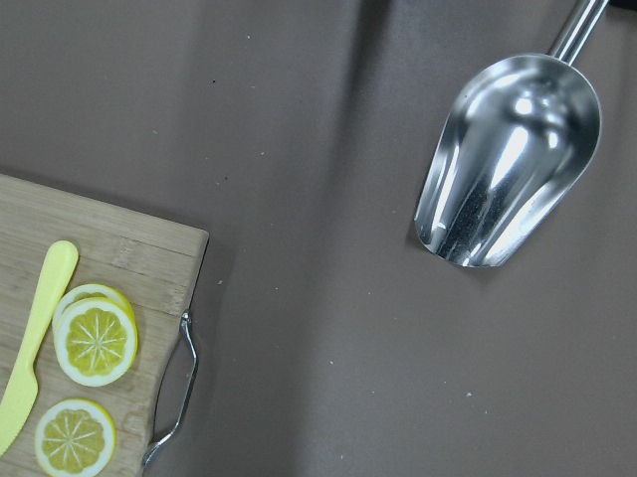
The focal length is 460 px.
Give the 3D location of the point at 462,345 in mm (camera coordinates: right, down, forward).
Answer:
(105, 80, 341)

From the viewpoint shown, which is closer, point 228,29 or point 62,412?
point 62,412

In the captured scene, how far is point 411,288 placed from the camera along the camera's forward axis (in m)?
0.34

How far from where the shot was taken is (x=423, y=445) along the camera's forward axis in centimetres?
33.9

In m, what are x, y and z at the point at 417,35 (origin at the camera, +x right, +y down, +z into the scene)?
(0.075, -0.154, 0.352)

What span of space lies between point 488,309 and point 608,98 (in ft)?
0.60

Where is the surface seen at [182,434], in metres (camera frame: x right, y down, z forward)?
(-0.103, 0.149, 0.347)

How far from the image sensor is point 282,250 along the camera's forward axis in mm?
350

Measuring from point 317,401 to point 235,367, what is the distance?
67 millimetres

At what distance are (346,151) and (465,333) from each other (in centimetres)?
16.2

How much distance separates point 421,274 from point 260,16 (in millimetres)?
235

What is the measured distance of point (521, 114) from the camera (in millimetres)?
309

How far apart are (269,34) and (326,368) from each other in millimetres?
260

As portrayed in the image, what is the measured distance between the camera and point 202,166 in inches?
13.97

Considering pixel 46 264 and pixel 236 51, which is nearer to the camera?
pixel 46 264

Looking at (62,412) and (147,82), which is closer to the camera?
(62,412)

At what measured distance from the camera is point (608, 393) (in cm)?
33.4

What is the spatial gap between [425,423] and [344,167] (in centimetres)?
20.0

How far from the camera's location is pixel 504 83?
0.31 metres

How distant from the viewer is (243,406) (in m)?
0.35

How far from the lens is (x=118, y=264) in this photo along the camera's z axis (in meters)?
0.34
